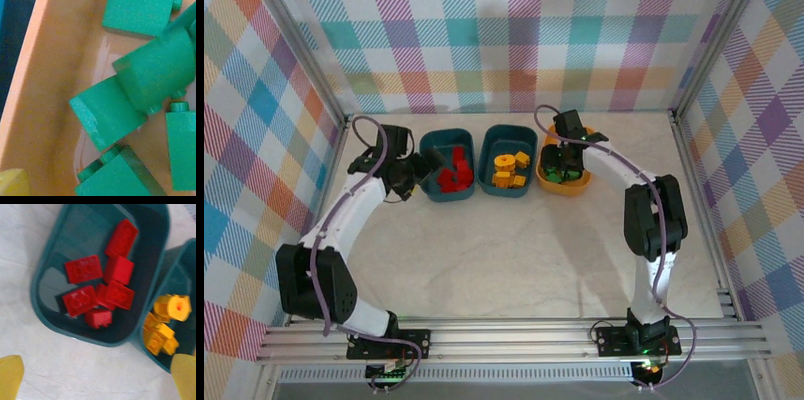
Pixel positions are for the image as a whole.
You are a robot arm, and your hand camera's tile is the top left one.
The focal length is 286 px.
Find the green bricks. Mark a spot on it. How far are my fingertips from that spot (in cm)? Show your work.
Where the fingertips would meet: at (115, 183), depth ≈ 9.3 cm
Green bricks: at (157, 71), depth ≈ 13.3 cm
Ahead = object depth − fingertip depth = 13.3 − 9.3 = 4.0 cm
Right of the fingertips ≈ 2.0 cm
Down from the fingertips ≈ -3.7 cm
Distance = √(ahead² + right² + down²) = √(4.0² + 2.0² + (-3.7)²) = 5.8 cm
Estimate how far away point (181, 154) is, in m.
0.139
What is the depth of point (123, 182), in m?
0.142
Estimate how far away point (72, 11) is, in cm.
14.0
